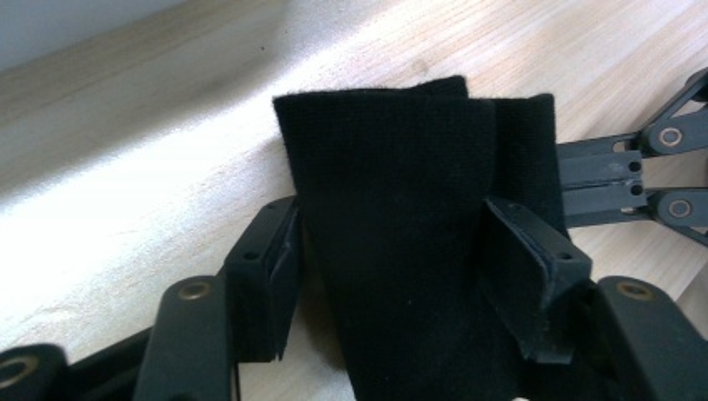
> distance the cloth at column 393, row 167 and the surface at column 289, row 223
3cm.
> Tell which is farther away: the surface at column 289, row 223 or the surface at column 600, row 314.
The surface at column 289, row 223.
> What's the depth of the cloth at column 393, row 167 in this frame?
8cm.
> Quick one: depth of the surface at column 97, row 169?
9cm.
